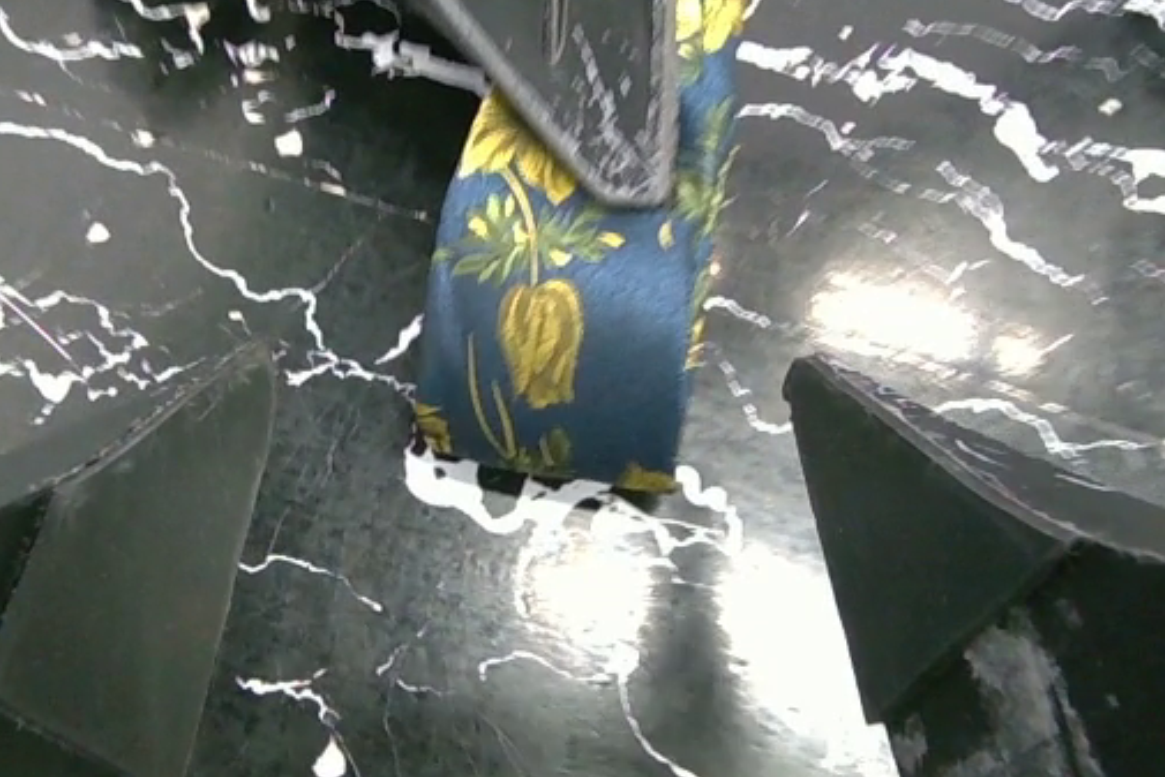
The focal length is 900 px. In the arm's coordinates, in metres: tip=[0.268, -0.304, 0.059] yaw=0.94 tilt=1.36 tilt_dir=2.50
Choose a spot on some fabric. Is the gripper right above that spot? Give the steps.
Fabric: at (564, 319)
Where the gripper would land: (536, 394)
Error right in the picture ≈ 0.004 m
Error up in the picture ≈ 0.010 m
Picture right, in the arm's axes = (cos(yaw), sin(yaw)) = (cos(0.94), sin(0.94)) = (0.590, 0.808)
Picture up, in the arm's axes = (-sin(yaw), cos(yaw)) = (-0.808, 0.590)
Move = error right × picture right + error up × picture up = 0.004 × (0.590, 0.808) + 0.010 × (-0.808, 0.590) = (-0.006, 0.009) m
New position = tip + move = (0.268, -0.304) + (-0.006, 0.009) = (0.262, -0.295) m
Distance to move = √((-0.006)² + 0.009²) = 0.011 m
Lined up (within 0.02 m)? 0.011 < 0.02, so yes
